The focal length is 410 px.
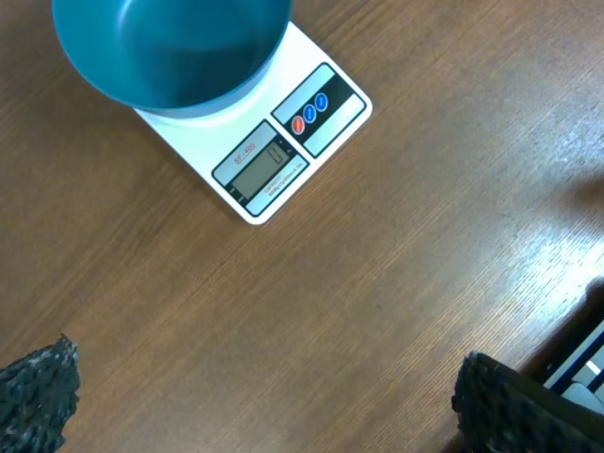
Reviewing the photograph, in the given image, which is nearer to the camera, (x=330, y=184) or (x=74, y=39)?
(x=74, y=39)

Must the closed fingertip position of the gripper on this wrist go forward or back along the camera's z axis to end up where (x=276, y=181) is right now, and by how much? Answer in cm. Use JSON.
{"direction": "forward", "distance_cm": 25.9}

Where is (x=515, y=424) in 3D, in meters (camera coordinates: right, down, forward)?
(0.041, 0.038, 0.081)

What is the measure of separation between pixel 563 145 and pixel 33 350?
0.51 meters

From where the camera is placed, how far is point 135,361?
0.35 meters

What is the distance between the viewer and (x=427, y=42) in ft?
1.28

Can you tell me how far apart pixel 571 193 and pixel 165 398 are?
1.335 feet

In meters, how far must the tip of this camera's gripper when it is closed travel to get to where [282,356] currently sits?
0.27

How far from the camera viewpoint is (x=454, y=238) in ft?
1.23

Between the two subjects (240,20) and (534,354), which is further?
(534,354)

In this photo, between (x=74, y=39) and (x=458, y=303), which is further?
(x=458, y=303)

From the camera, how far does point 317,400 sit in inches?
13.98

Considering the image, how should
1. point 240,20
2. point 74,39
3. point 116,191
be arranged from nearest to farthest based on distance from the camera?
point 74,39, point 240,20, point 116,191

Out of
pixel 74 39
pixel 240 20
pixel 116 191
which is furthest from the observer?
pixel 116 191

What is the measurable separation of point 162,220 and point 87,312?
0.11 meters

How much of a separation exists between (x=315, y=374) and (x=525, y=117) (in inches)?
11.86

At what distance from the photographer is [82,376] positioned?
0.35m

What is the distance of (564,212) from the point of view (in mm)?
382

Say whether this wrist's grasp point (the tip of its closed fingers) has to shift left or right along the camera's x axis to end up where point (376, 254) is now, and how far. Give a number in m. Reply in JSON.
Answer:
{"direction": "right", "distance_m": 0.073}

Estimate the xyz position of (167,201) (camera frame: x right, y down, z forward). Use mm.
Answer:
(-122, -22, 364)

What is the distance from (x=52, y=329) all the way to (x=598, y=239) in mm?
496

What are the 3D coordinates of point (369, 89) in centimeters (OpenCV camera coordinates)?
(6.1, -12.6, 38.3)

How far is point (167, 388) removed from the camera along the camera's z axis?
350 millimetres

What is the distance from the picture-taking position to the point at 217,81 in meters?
0.34

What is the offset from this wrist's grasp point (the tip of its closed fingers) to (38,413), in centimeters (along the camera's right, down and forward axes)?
(-4.4, 0.3, -1.8)

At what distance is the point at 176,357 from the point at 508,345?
29.2cm

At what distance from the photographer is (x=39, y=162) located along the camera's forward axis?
0.36m
